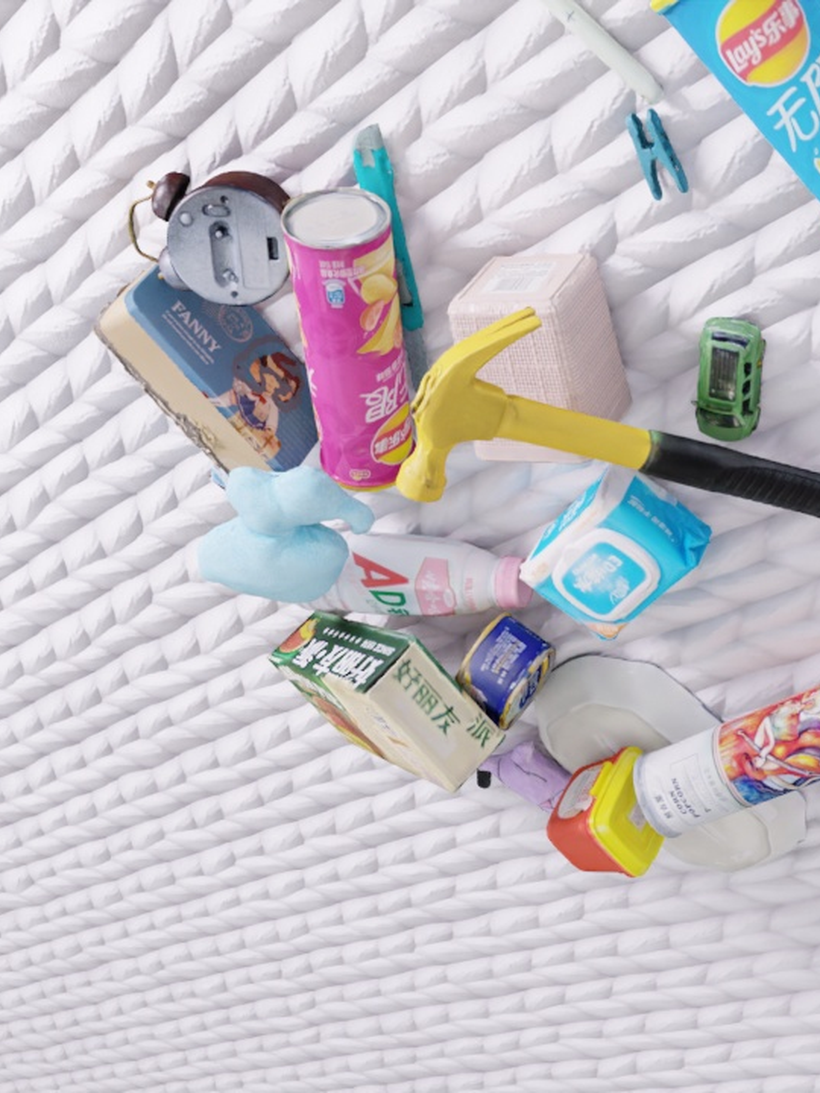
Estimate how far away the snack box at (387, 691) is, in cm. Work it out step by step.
Opposite edges: (309, 616), (470, 777)
Physical size across the line of sight ~ 18.5 cm
Size in the image = sqrt((470 - 309)**2 + (777 - 616)**2) = 228 px
Focal length ~ 1390 px
Distance from the camera = focal length * physical size / size in the image = 1390 * 18.5 / 228 = 112.8 cm
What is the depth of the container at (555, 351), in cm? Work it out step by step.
Opposite edges: (539, 254), (539, 462)
Physical size across the line of sight ~ 13.5 cm
Size in the image = 462 - 254 = 208 px
Distance from the camera = focal length * physical size / size in the image = 1390 * 13.5 / 208 = 90.2 cm
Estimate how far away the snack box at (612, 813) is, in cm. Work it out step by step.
Opposite edges: (628, 746), (628, 877)
Physical size across the line of sight ~ 10.6 cm
Size in the image = 877 - 746 = 131 px
Distance from the camera = focal length * physical size / size in the image = 1390 * 10.6 / 131 = 112.5 cm
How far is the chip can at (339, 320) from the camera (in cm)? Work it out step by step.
Opposite edges: (335, 188), (371, 491)
Physical size across the line of sight ~ 20.8 cm
Size in the image = sqrt((371 - 335)**2 + (491 - 188)**2) = 305 px
Distance from the camera = focal length * physical size / size in the image = 1390 * 20.8 / 305 = 94.8 cm
